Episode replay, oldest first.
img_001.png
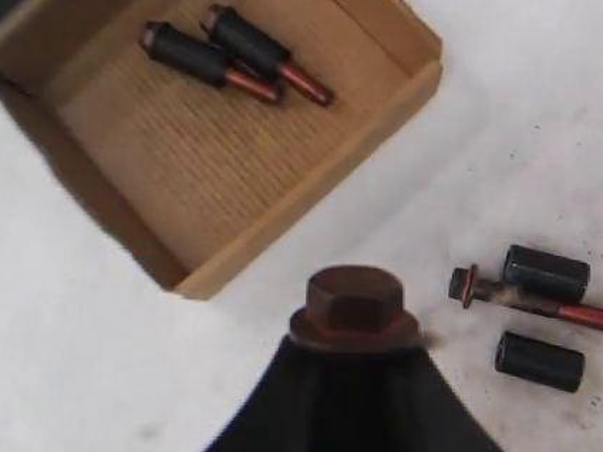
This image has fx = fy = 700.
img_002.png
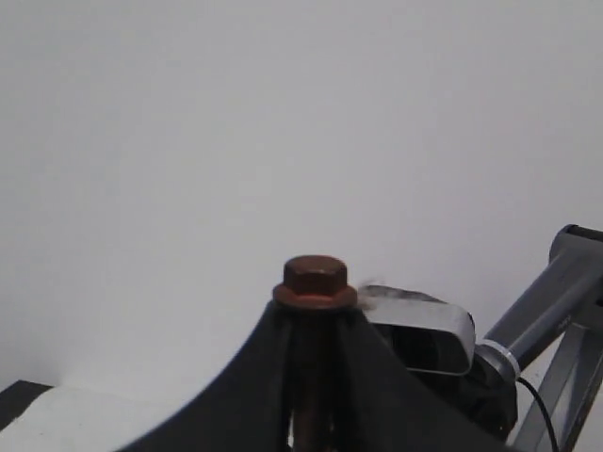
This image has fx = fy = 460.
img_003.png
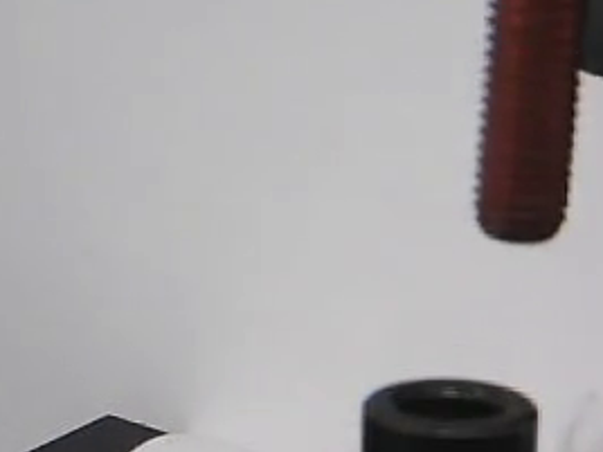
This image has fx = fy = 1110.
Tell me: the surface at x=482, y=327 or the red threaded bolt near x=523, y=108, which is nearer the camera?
red threaded bolt near x=523, y=108
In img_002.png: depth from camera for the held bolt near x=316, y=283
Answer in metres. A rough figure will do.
0.10
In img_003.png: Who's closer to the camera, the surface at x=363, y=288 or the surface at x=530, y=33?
surface at x=530, y=33
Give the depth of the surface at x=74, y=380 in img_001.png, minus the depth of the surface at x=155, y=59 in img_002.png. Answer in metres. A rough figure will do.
-0.22
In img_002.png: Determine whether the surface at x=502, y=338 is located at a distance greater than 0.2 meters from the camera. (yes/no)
yes
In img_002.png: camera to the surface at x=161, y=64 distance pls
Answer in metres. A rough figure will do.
0.59
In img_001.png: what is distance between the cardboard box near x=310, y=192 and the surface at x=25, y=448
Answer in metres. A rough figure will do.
0.19
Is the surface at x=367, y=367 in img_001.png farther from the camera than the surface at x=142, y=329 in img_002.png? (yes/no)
no
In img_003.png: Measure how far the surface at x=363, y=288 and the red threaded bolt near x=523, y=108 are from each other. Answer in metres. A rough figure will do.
0.63
